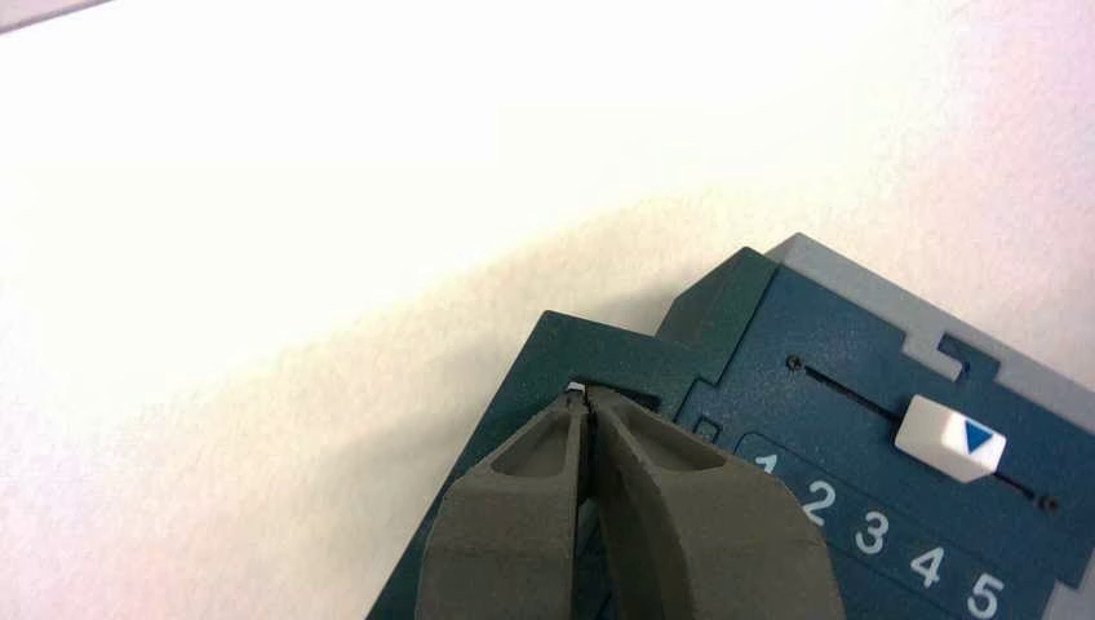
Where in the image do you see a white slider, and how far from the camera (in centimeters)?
948,438, 12.6 cm

